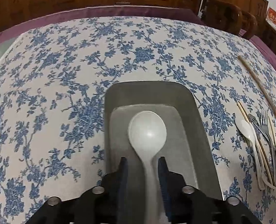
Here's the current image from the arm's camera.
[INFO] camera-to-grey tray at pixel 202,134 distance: 0.180 m
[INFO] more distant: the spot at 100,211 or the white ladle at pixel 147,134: the white ladle at pixel 147,134
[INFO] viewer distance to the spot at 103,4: 0.892 m
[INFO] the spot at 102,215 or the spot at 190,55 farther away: the spot at 190,55
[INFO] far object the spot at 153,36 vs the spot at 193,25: the spot at 193,25
